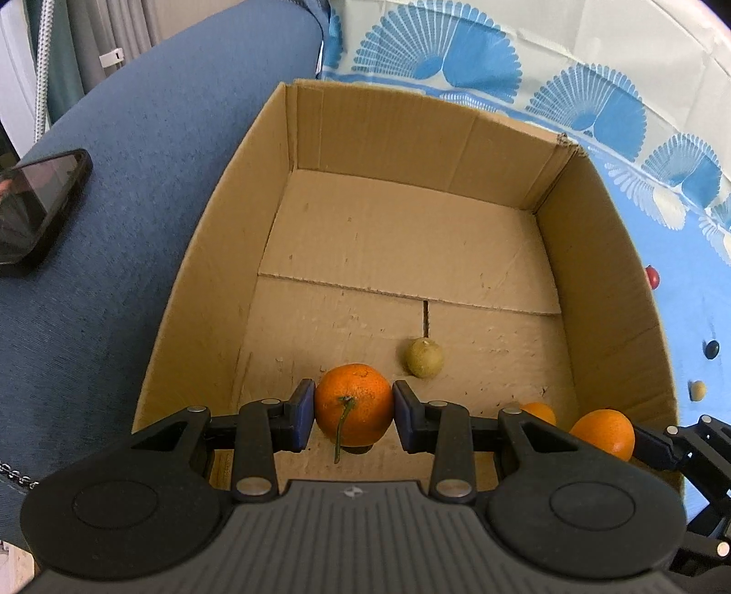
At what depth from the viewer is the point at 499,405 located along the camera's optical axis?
0.227m

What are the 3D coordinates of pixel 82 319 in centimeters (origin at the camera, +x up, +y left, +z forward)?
(-0.6, 12.9, 12.2)

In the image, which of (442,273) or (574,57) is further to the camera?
(574,57)

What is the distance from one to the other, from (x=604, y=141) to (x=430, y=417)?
65.3cm

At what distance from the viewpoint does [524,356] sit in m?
0.248

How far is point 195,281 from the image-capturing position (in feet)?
0.495

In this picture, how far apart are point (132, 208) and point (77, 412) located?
110 mm

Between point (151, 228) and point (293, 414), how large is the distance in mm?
134

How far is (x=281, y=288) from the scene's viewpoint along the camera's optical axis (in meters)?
0.254

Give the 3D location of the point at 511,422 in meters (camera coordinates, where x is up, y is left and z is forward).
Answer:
(-0.033, -0.045, 0.086)

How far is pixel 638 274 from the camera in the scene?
0.585ft

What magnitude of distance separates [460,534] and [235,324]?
0.645 feet

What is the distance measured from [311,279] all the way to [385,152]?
14.1cm

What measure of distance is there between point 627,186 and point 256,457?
657mm

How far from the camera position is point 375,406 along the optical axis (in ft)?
0.410

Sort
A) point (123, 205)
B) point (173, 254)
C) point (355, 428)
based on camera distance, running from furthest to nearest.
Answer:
point (173, 254)
point (123, 205)
point (355, 428)

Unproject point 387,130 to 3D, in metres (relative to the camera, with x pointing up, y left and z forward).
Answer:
(0.155, -0.028, 0.272)

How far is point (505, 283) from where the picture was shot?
0.912 feet

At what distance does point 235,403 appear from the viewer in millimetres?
208

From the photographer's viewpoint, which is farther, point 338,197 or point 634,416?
point 338,197

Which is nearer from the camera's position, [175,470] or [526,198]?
[175,470]

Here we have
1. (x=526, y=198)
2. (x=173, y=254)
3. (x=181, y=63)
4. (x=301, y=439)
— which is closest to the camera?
(x=301, y=439)

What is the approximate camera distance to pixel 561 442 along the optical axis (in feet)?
0.235
